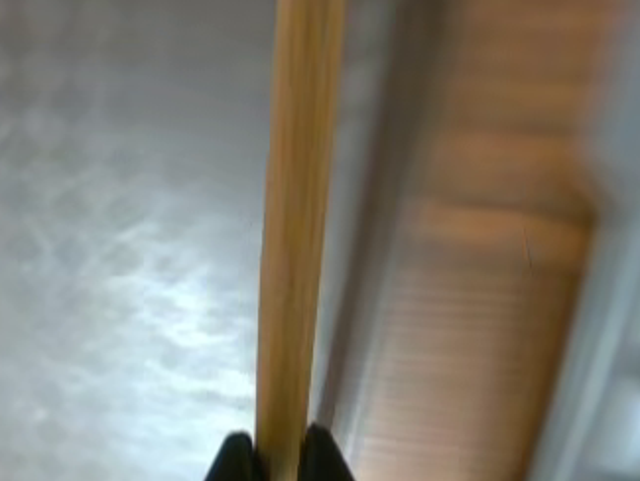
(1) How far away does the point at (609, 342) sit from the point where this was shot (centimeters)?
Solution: Around 23 cm.
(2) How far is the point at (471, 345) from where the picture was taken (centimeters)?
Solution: It's about 24 cm away.
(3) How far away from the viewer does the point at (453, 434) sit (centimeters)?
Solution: The depth is 25 cm.
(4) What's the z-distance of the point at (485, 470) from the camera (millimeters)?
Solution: Around 260 mm.
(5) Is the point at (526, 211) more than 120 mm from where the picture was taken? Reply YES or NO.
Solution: YES.
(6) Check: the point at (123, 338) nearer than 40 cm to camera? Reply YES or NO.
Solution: YES.
